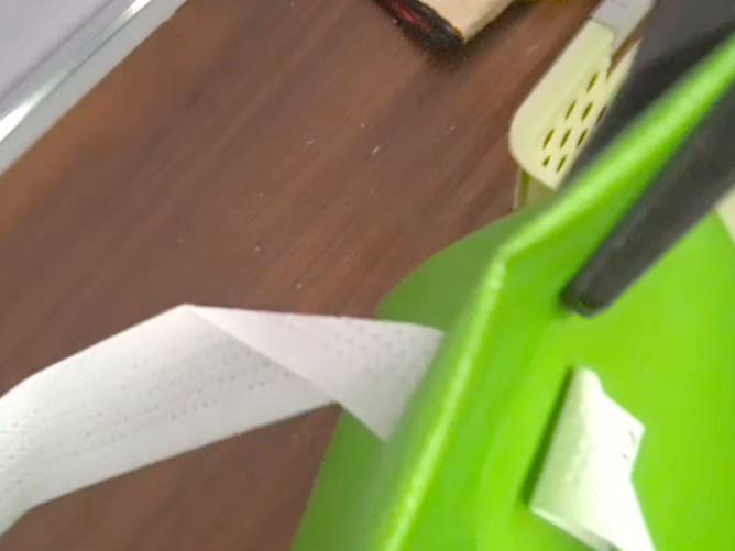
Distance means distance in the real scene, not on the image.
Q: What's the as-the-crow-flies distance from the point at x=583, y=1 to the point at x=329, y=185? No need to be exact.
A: The distance of the point at x=583, y=1 from the point at x=329, y=185 is about 163 millimeters.
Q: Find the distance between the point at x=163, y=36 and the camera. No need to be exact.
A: The photo places the point at x=163, y=36 at a depth of 404 millimeters.
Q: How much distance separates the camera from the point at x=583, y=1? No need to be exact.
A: The point at x=583, y=1 lies at roughly 392 millimeters from the camera.
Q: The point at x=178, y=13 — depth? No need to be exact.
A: The point at x=178, y=13 appears at a camera distance of 410 millimeters.
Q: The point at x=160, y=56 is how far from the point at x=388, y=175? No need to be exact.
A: The segment joining the point at x=388, y=175 and the point at x=160, y=56 has a length of 142 millimeters.
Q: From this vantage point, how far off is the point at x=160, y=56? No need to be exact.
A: Looking through the camera, the point at x=160, y=56 is about 398 millimeters away.
